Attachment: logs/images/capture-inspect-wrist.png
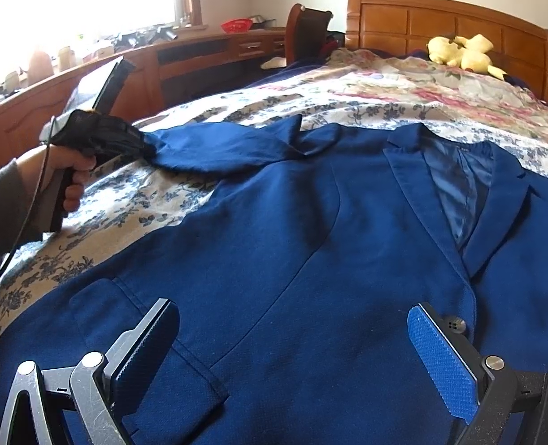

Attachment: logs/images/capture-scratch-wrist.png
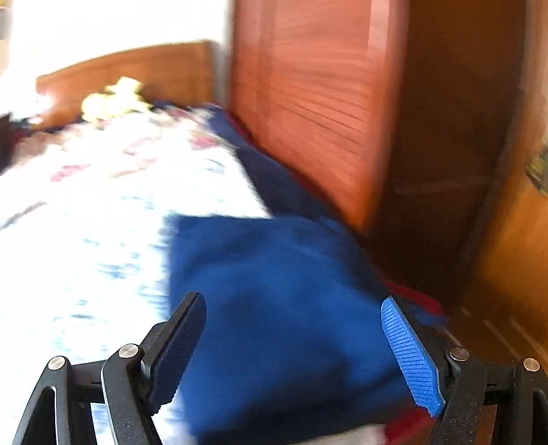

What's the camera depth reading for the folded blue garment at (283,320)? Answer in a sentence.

It's roughly 22.4 cm from the lens.

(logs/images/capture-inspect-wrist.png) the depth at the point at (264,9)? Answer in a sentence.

The camera is 173.3 cm from the point at (264,9).

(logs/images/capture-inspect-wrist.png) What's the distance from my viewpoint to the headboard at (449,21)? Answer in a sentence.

I'd estimate 107.2 cm.

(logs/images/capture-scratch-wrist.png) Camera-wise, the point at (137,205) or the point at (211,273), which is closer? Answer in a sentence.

It's the point at (211,273).

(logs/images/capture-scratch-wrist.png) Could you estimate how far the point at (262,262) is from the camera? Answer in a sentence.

It's about 28.5 cm away.

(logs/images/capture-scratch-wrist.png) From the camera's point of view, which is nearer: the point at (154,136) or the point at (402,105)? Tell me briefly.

Closer: the point at (402,105)

